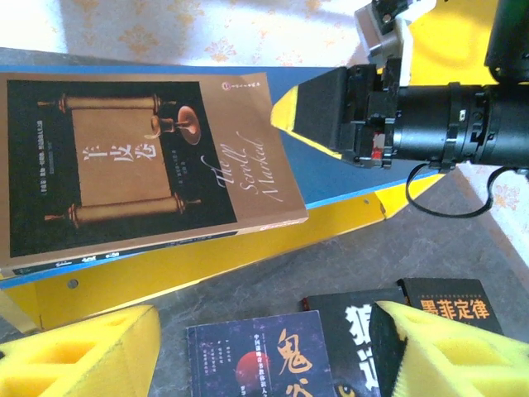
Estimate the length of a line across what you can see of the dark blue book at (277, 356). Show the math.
True size: about 14.5 cm
Endpoints: (190, 364), (326, 353)
Size in the image = sqrt((326 - 190)^2 + (364 - 353)^2) = 136 px
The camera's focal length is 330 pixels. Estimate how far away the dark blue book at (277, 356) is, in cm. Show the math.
Depth = focal length * true size / size in the image = 330 * 14.5 / 136 = 35.2 cm
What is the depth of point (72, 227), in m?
0.20
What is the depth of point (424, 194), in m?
0.61
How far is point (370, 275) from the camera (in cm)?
46.9
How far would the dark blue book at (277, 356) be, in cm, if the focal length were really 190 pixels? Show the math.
Depth = focal length * true size / size in the image = 190 * 14.5 / 136 = 20.3 cm
